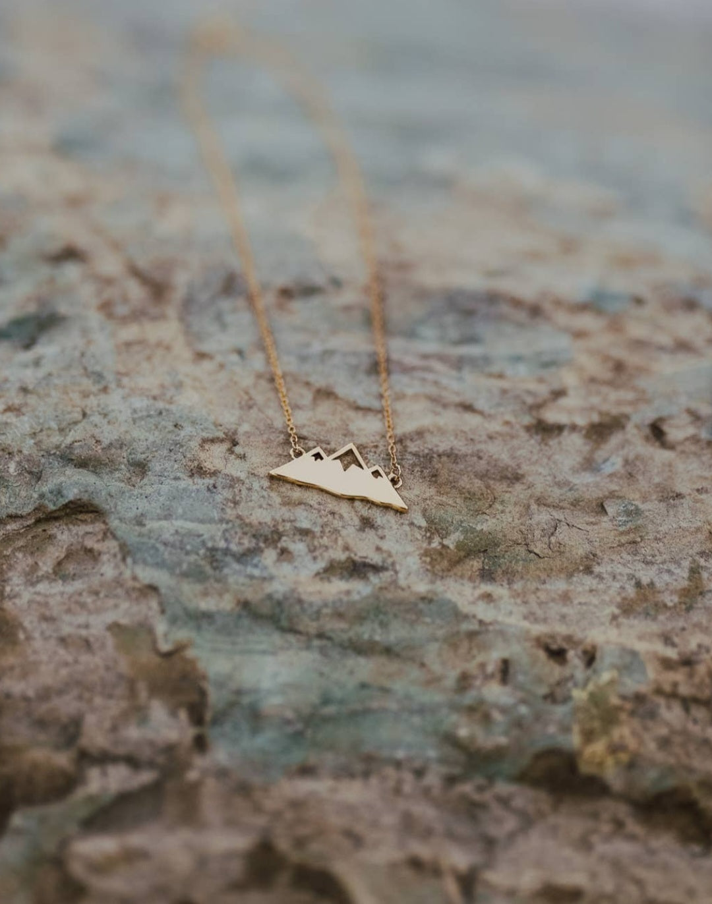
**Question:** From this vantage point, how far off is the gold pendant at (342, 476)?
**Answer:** 7.1 in

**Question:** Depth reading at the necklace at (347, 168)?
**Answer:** 10.3 in

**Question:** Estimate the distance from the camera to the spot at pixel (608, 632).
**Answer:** 6.6 in

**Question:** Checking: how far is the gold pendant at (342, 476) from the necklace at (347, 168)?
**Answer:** 4.2 in

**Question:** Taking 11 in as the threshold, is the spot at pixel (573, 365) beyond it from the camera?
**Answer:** no

